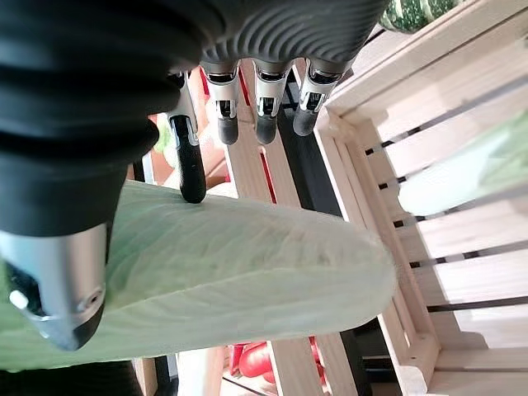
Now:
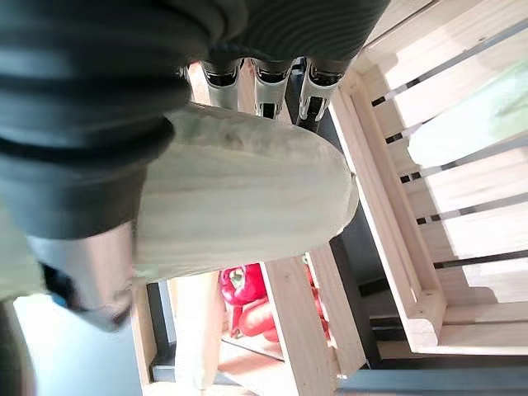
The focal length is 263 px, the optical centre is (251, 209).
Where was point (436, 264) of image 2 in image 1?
[429, 307]
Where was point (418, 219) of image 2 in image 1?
[411, 263]
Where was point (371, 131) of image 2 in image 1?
[365, 178]
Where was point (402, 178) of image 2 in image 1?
[395, 223]
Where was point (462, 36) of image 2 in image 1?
[446, 97]
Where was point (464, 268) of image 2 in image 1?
[455, 313]
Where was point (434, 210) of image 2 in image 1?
[425, 256]
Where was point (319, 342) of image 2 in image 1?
[315, 388]
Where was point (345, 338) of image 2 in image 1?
[340, 382]
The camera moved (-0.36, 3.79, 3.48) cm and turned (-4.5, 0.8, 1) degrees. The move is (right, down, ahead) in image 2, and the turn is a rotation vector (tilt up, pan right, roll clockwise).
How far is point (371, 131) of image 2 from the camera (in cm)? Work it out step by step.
Match in image 1: (365, 178)
Lens distortion: small
With the camera's turn undone = (365, 178) rotated by (4.5, -0.8, -1) degrees = (361, 155)
Shift in y = 155 - 131 = 24 px
Pixels from centre = 155 - 209 = -54 px
Depth = (focal length * move down - pixels from centre * move ahead) / shift = (263 * 3.79 - (-54) * 3.48) / 24 = (996.77 - (-187.92)) / 24 = 1184.69 / 24 = 49.4 cm
